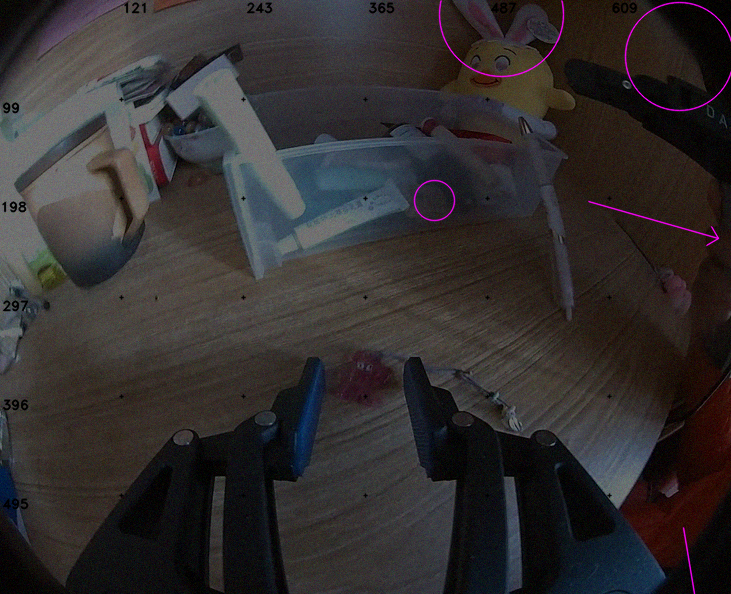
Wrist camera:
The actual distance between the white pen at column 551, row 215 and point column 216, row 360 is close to 217 millimeters.
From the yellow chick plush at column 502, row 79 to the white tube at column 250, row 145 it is 339 millimeters.
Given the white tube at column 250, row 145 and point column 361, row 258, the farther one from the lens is point column 361, row 258.
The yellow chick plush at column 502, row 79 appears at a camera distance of 246 millimeters.
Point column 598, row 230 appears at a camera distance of 245 millimeters.
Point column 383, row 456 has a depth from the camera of 107 millimeters.
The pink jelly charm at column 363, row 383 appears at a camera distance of 128 millimeters.
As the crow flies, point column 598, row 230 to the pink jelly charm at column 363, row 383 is 326 millimeters.
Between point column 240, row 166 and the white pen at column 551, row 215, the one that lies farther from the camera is the white pen at column 551, row 215.
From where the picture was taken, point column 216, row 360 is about 128 millimeters away.
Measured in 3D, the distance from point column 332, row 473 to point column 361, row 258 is 126 millimeters.
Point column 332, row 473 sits 101 millimeters from the camera.
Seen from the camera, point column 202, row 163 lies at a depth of 237 millimeters.
